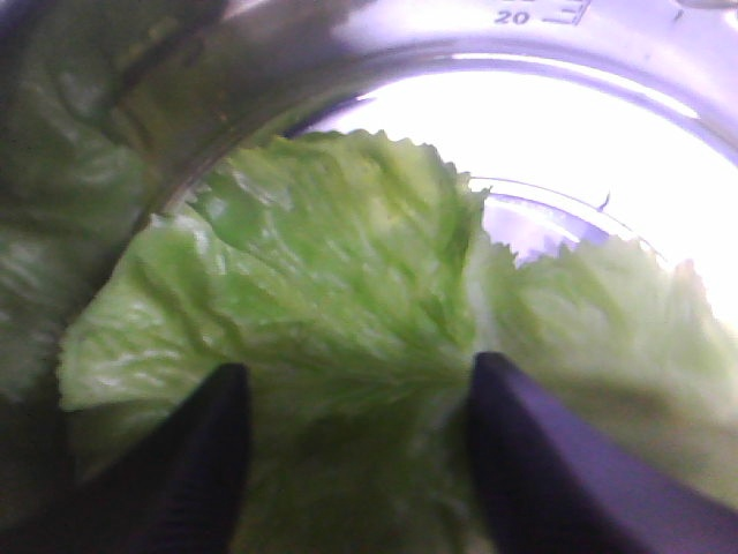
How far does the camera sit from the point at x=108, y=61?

11.5 centimetres

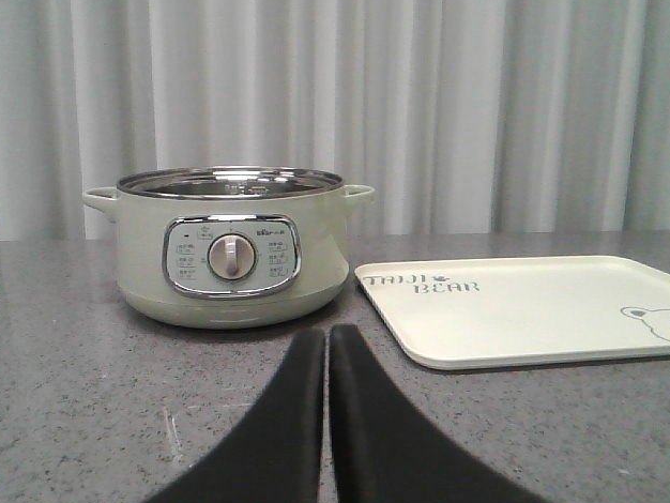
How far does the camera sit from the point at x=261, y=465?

6.8 centimetres

